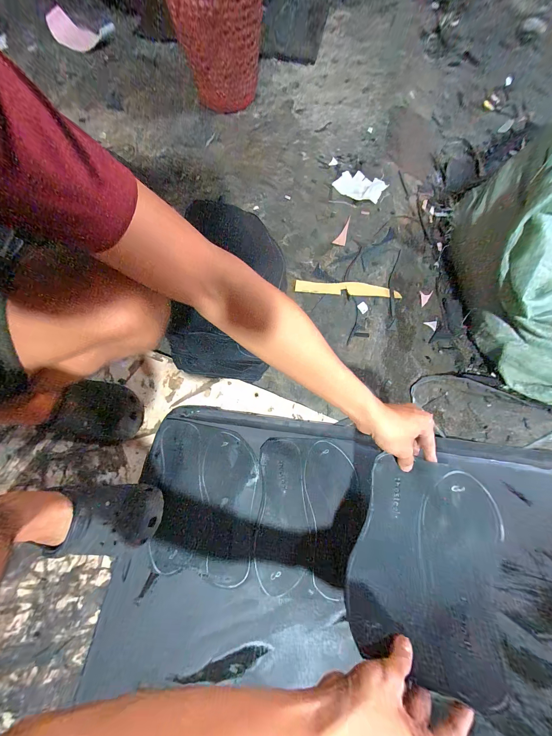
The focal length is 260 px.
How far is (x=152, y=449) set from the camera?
0.49 meters

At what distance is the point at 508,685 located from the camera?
0.40 metres

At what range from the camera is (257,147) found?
70.2 centimetres

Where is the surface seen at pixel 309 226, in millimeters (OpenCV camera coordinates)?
(96, -410, 743)

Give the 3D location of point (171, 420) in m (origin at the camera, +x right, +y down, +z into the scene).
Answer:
(-0.204, 0.102, 0.502)

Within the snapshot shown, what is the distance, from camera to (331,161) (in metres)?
0.72

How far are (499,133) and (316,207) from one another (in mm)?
850

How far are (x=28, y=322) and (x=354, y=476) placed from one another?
0.51m

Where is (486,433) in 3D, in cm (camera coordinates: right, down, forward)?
(42.1, 13.1, 51.3)

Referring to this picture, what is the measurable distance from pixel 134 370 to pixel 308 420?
14.72 inches

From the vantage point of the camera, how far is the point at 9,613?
0.44 meters

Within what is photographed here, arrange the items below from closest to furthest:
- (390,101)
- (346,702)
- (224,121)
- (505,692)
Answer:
(346,702) < (505,692) < (224,121) < (390,101)

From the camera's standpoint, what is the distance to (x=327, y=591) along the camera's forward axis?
1.396 ft

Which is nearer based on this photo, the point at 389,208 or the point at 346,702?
the point at 346,702

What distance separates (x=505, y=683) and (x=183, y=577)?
532 millimetres

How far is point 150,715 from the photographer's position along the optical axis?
8.41 inches

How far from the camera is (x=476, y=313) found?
580 millimetres

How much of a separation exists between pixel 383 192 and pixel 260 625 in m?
0.96

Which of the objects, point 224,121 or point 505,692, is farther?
point 224,121

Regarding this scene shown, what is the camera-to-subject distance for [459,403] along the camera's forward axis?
544 millimetres

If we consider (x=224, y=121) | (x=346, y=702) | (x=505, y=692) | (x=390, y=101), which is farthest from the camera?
(x=390, y=101)

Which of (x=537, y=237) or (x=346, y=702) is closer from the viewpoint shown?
(x=346, y=702)

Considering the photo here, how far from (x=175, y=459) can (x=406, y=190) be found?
0.93 meters
